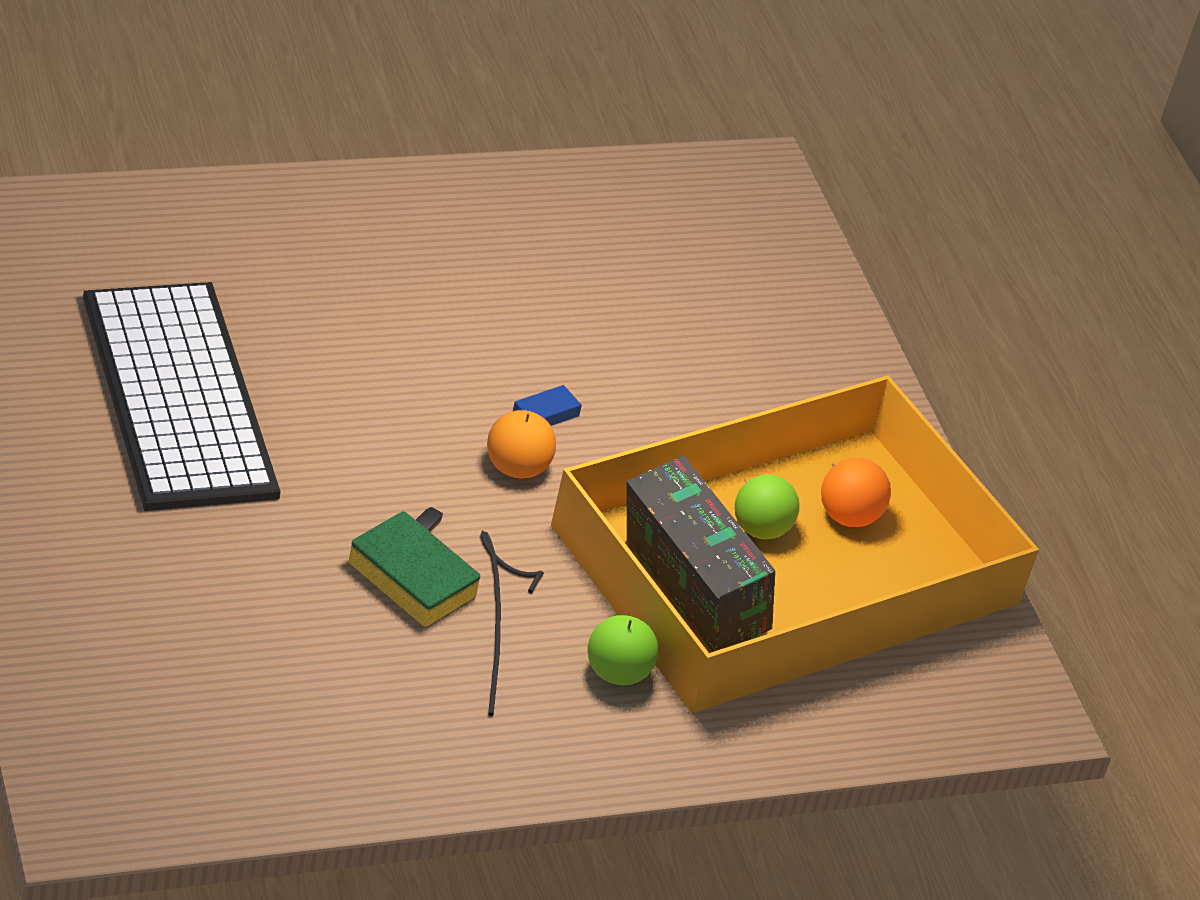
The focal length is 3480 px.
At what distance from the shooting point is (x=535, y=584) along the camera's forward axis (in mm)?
3264

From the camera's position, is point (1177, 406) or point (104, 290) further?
point (1177, 406)

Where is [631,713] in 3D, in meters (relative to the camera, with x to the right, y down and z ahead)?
(0.029, 0.240, 3.171)

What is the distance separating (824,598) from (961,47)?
1.957 m

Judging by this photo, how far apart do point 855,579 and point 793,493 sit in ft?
0.337

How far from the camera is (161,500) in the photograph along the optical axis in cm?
324.7

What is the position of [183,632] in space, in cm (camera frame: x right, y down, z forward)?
(-37.7, 16.5, 314.9)

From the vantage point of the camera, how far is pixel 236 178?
11.901 feet

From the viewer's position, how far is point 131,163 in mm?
4587

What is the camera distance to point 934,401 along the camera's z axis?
14.822 feet

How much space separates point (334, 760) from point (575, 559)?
359mm

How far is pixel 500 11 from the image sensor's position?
195.84 inches

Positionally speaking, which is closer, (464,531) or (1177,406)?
(464,531)

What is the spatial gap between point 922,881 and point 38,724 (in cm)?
124.5

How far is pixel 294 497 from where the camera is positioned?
3299 mm

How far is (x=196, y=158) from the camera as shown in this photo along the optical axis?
4618 millimetres

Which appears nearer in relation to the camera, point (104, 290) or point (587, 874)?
point (104, 290)
